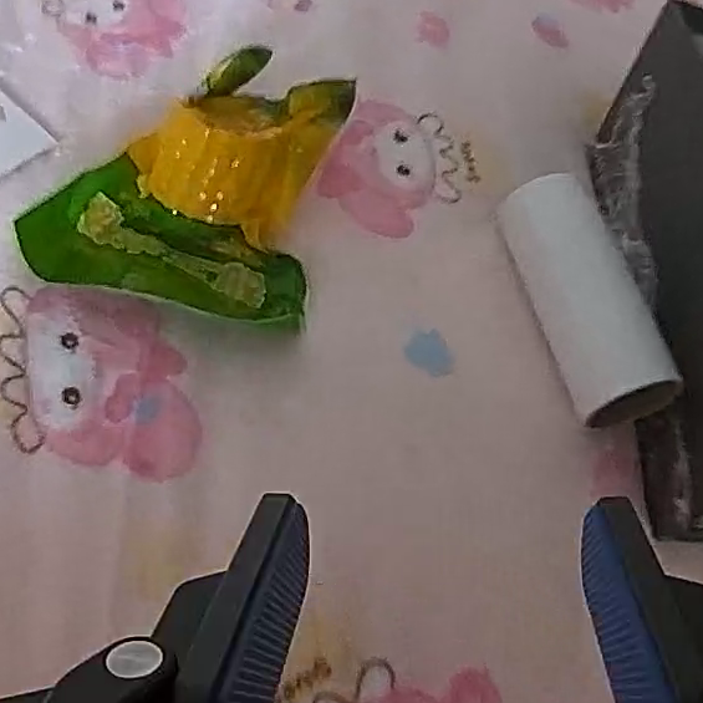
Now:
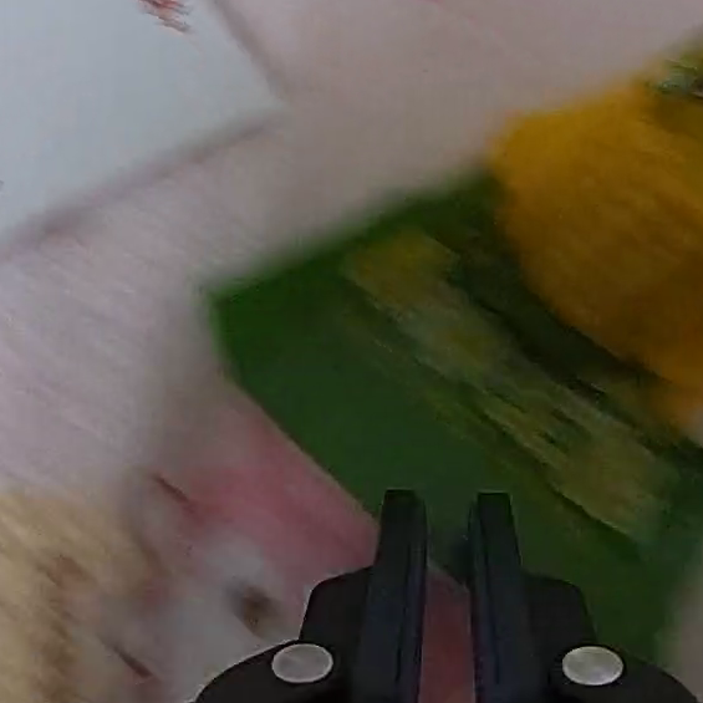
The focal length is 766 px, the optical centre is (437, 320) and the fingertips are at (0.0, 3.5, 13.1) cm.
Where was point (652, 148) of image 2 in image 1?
[195, 126]
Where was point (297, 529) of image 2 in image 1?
[81, 304]
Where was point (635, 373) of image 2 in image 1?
[236, 232]
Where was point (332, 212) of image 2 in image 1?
[61, 185]
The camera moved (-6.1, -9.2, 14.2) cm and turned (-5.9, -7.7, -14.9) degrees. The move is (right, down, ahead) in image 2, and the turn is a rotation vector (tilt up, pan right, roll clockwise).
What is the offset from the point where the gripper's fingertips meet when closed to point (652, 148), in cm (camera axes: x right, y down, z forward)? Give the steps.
Match in image 1: (195, 126)
Lens distortion: too large to triangulate
Estimated depth ≈ 13.2 cm
Right of the camera ≈ 3.9 cm
Down from the camera ≈ -3.1 cm
From the fingertips = (right, down, depth) - fingertips = (3.9, -3.1, 13.2) - (0.0, 3.5, 13.1) = (3.9, -6.6, 0.1) cm
If I closed now, would that point be between the fingertips? no
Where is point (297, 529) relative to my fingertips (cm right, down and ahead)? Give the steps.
Match in image 1: (81, 304)
Lens distortion: noticeable, but triangulation still works here
Corrected for the turn = (81, 304) rotated by (5.9, 7.7, 14.9) degrees = (220, 153)
Shift in y = 153 - 529 = -376 px
Pixels from centre = 153 - 320 = -167 px
Depth = (focal length · move down - pixels from centre · move ahead) / shift = (766 · (-9.2) - (-167) · 14.2) / (-376) = (-7047.2 - (-2371.4)) / (-376) = -4675.8 / (-376) = 12.4 cm
Right of the camera ≈ -2.4 cm
Down from the camera ≈ 3.5 cm
From the fingertips = (right, down, depth) - fingertips = (-2.4, 3.5, 12.4) - (0.0, 3.5, 13.1) = (-2.4, 0.0, -0.7) cm
If I closed now, would that point be between the fingertips? maybe
